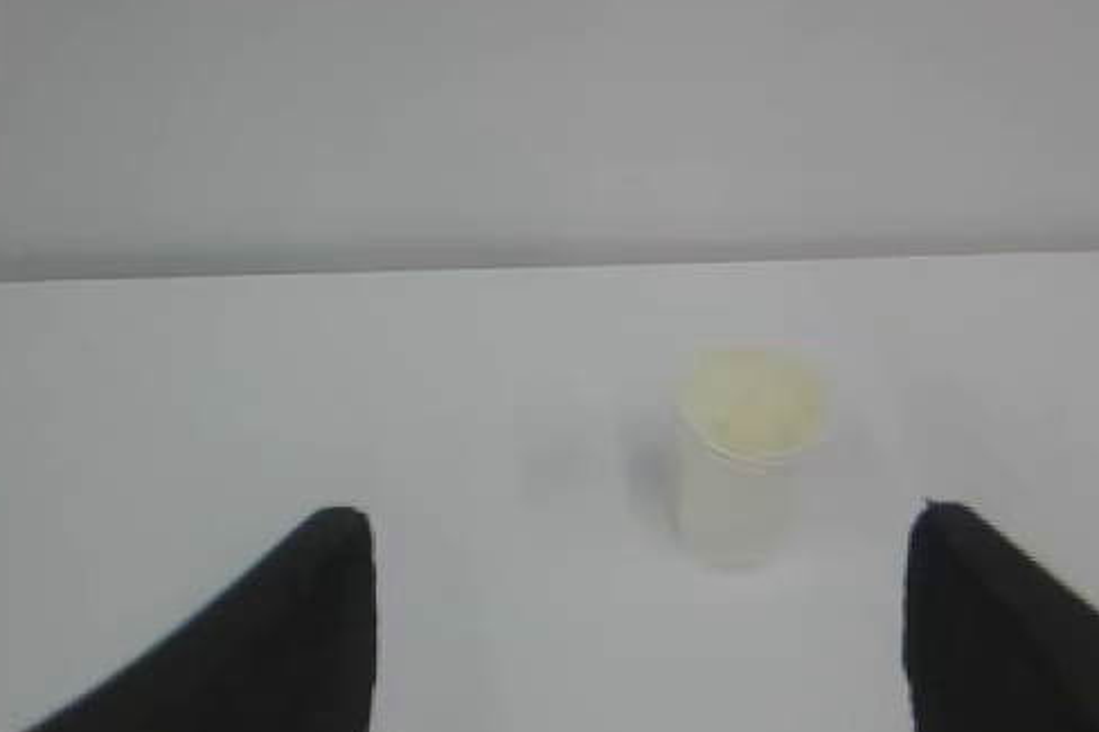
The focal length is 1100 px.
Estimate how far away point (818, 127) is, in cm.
67.0
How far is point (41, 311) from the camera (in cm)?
62.3
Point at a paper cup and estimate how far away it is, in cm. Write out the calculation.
Pixel: (753, 406)
Edge pixels: (745, 569), (754, 346)
Span in pixels = √((754 − 745)² + (569 − 346)²) = 223 px
True span ≈ 10.2 cm
Distance from the camera = focal length × true span ÷ span in pixels = 1100 × 10.2 ÷ 223 = 50.3 cm
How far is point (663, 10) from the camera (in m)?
0.610
